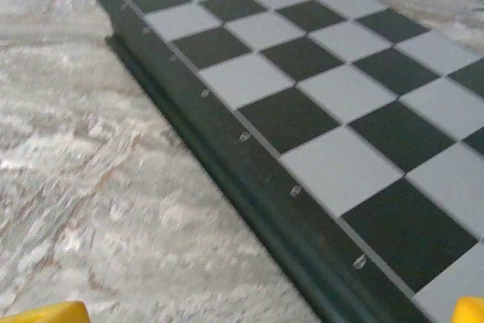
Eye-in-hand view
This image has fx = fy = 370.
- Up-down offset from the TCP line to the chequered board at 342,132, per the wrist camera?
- 1.6 centimeters up
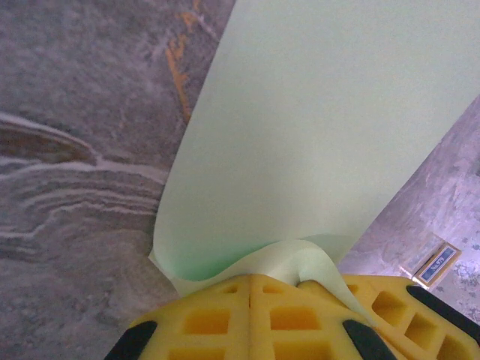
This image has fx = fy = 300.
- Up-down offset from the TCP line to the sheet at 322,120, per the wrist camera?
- 5.4 centimeters up
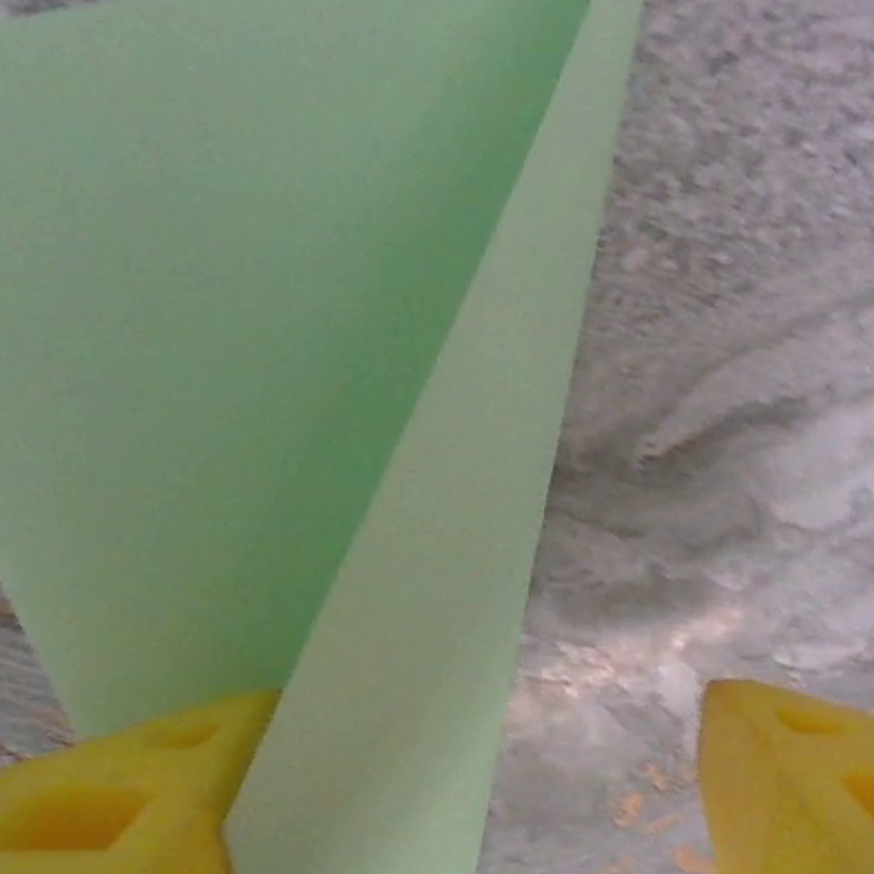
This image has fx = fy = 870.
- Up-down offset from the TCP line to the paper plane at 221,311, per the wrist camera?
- 3.9 centimeters up
